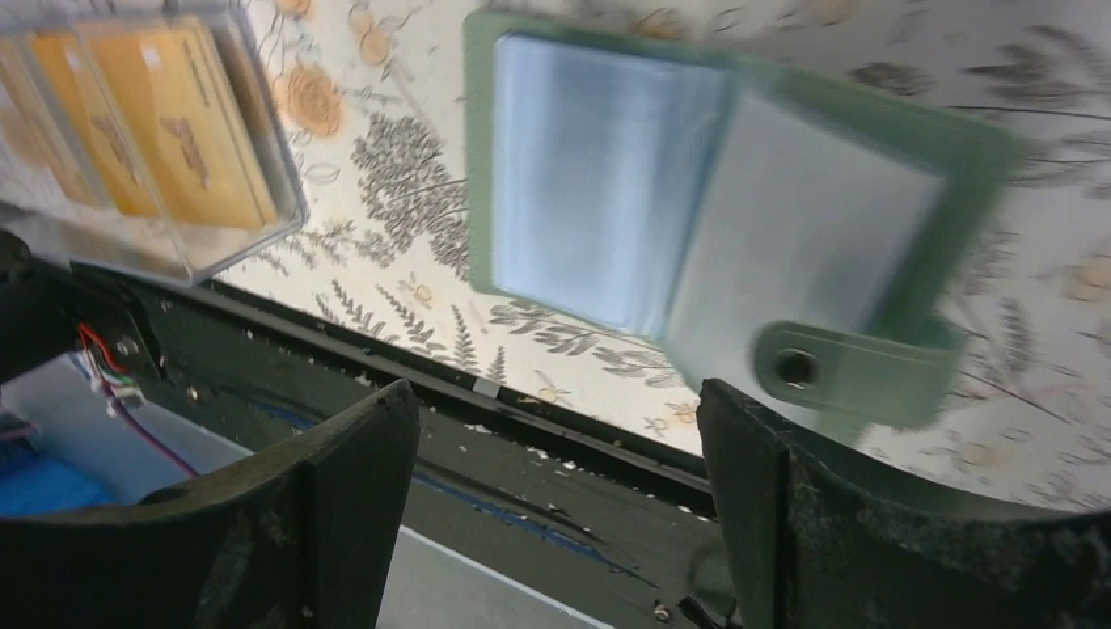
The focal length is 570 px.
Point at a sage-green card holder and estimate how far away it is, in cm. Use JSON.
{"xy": [730, 203], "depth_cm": 16.2}
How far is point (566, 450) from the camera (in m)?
0.278
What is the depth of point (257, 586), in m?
0.071
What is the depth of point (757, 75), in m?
0.156
